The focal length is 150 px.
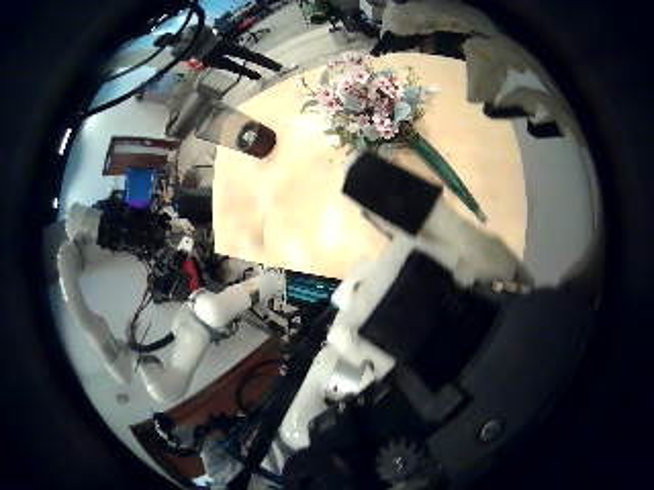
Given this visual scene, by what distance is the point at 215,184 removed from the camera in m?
0.658

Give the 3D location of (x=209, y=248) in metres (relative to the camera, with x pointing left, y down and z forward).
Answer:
(1.680, 0.101, 1.979)

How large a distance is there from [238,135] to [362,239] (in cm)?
46.6

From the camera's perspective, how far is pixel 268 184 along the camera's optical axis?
50.9 centimetres

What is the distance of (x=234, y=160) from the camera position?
578mm

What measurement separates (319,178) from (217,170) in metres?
0.589

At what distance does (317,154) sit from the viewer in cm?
41.9

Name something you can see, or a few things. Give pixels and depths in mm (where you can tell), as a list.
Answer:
- bouquet (370,101)
- pale desk (328,194): 425 mm

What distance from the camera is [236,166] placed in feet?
1.888

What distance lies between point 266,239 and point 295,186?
0.718 feet

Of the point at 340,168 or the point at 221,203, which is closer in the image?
the point at 340,168

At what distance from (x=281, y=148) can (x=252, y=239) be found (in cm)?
36.0

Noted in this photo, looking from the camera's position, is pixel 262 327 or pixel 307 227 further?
pixel 262 327

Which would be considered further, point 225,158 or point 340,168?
point 225,158

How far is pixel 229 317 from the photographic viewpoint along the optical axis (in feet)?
1.266

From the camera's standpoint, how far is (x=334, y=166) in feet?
1.330

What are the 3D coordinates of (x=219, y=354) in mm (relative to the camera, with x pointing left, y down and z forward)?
(1083, 1195, 1189)

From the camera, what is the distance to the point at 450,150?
0.271 meters
